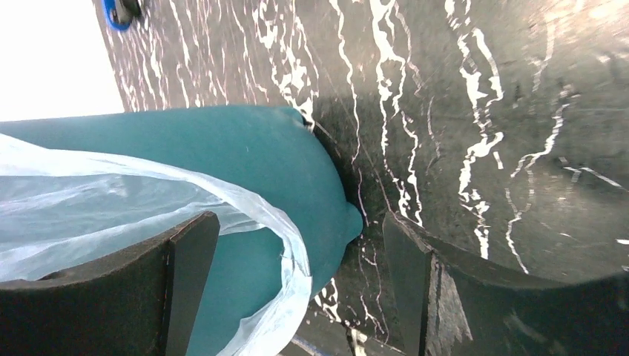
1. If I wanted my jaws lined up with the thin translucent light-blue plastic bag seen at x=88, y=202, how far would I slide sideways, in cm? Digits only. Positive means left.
9.2
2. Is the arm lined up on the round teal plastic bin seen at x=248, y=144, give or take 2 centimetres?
No.
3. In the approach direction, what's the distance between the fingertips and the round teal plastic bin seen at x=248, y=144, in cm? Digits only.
8.3
